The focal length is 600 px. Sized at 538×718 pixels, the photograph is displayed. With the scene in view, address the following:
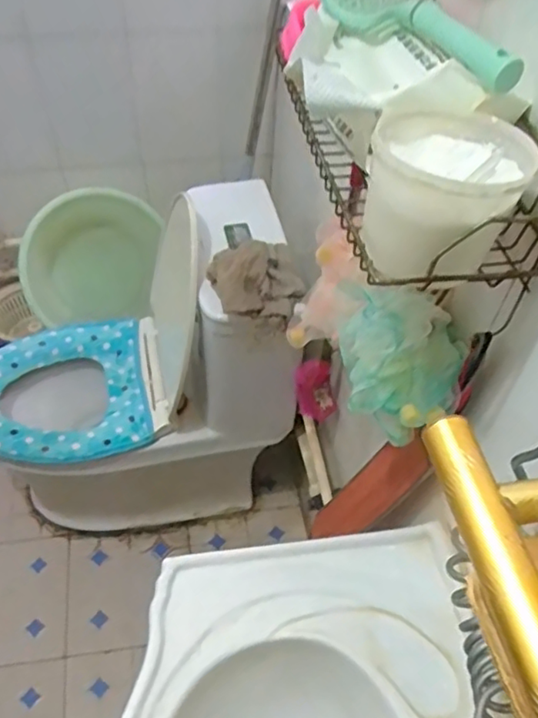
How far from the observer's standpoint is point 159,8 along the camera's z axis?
1.37 meters

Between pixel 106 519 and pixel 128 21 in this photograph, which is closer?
pixel 128 21

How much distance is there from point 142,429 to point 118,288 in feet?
2.09

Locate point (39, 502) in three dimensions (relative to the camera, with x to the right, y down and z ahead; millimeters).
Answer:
(-605, 380, 1536)

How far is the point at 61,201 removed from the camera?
1433 millimetres

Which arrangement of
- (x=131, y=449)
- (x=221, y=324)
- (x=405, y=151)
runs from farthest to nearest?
(x=131, y=449) > (x=221, y=324) > (x=405, y=151)

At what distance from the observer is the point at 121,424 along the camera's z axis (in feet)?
4.04

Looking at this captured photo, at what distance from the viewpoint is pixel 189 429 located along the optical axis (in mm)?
1239

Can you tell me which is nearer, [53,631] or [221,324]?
[221,324]

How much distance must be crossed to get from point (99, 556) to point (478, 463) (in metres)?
1.42

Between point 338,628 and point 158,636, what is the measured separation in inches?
7.55

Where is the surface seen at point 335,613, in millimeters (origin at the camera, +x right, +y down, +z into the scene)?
(73, 279, 641)

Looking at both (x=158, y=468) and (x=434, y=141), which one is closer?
(x=434, y=141)

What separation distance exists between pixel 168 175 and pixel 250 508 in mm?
906

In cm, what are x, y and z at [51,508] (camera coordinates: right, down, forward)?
(-57.0, 39.2, 153.1)

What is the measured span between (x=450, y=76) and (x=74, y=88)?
1179 mm

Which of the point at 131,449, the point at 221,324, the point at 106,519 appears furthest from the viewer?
the point at 106,519

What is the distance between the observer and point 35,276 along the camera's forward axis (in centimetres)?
159.5

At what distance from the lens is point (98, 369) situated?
4.663 ft

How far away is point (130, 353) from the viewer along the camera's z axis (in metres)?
1.36

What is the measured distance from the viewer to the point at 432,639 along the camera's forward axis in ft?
2.03

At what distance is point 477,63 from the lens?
0.47 meters

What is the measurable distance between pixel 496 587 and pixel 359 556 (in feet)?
1.67
